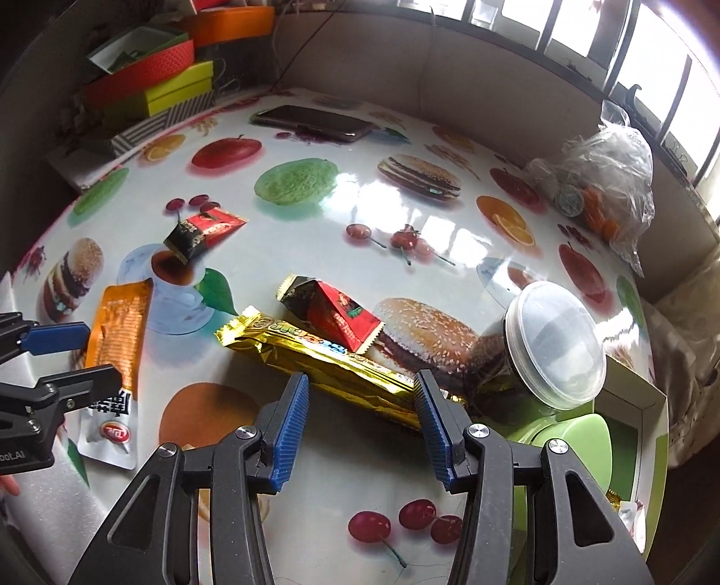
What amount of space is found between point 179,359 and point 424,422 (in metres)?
0.14

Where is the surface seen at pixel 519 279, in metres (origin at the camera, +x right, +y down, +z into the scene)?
(0.139, -0.023, 0.211)

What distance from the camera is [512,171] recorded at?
0.35m

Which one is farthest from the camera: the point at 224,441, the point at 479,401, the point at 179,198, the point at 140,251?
the point at 179,198

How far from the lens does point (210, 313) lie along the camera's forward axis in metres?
0.15

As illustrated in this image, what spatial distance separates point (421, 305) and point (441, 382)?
5.3 centimetres

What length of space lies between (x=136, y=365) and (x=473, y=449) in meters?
0.17

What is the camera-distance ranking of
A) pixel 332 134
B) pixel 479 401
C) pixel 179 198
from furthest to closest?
pixel 332 134 > pixel 179 198 > pixel 479 401

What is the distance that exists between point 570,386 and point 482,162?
0.36 meters

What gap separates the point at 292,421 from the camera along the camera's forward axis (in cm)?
8.9

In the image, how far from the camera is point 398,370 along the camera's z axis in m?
0.15

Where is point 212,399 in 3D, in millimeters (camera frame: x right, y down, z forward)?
(-78, 50, 127)

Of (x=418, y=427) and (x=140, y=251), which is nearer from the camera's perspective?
(x=418, y=427)

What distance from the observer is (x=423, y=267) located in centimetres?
19.9

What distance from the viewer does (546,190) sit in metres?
0.32

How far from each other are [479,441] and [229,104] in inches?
22.47

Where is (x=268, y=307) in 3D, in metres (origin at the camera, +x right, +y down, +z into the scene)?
(-0.055, 0.000, 0.163)

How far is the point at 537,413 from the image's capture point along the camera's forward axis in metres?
0.11

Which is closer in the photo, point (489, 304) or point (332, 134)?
point (489, 304)

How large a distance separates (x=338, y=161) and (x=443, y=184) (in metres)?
0.12

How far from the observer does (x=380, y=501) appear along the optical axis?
0.370 feet

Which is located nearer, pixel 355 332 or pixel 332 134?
pixel 355 332

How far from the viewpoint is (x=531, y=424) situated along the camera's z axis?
0.367ft
